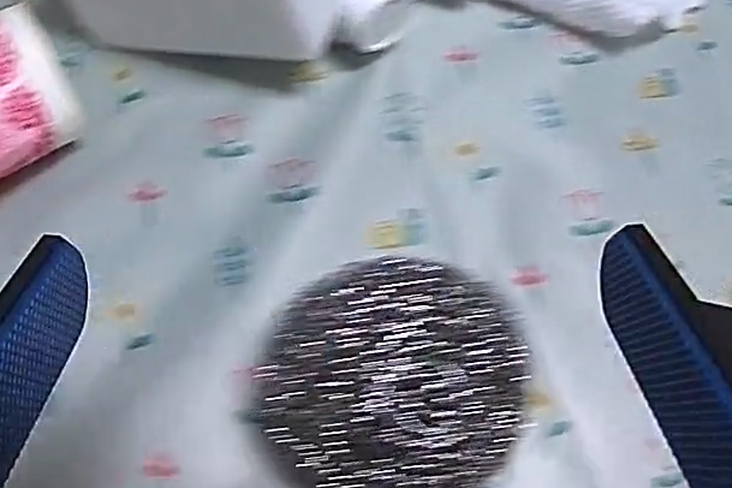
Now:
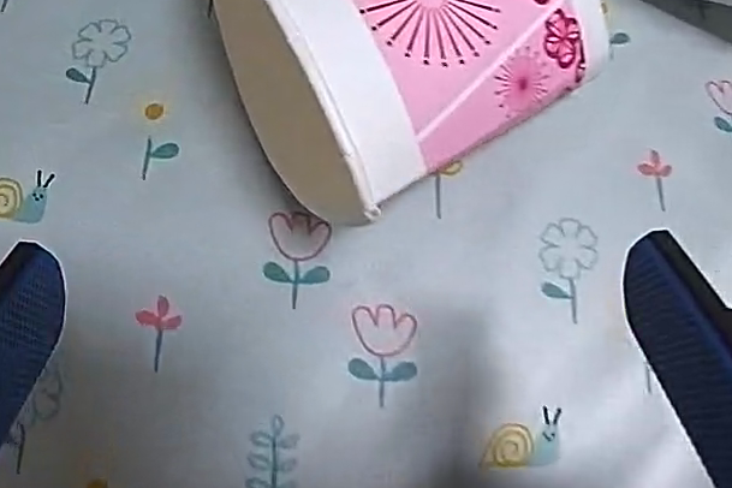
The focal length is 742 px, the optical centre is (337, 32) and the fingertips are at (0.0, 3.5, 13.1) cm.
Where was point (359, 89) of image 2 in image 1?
out of view
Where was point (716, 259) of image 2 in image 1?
[193, 262]
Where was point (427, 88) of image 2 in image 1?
out of view
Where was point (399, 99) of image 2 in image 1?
out of view
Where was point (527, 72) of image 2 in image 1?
out of view
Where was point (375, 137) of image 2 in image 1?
out of view
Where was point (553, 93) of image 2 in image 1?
[22, 147]
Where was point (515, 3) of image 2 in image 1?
out of view
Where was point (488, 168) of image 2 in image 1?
[15, 206]
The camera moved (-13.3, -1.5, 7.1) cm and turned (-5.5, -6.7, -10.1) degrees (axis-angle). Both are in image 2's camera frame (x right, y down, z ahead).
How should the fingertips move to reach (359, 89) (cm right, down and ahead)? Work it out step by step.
Same point in image 1: out of view, so can't triangulate
Depth by eye ≈ 14.5 cm
Right of the camera = (x - centre x) · depth / focal length = (359 - 337) · 14.5 / 742 = 0.4 cm
Down from the camera = (y - centre y) · depth / focal length = (89 - 32) · 14.5 / 742 = 1.1 cm
Offset = (right, down, depth) - fingertips = (0.4, 1.1, 14.5) - (0.0, 3.5, 13.1) = (0.4, -2.4, 1.4) cm
Between the fingers? no
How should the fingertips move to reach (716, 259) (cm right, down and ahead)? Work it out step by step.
Same point in image 1: (193, 262)
Lens distortion: too large to triangulate
Depth by eye ≈ 17.5 cm
Right of the camera ≈ 10.3 cm
Down from the camera ≈ 6.1 cm
Offset = (right, down, depth) - fingertips = (10.3, 6.1, 17.5) - (0.0, 3.5, 13.1) = (10.3, 2.6, 4.4) cm
Between the fingers? no
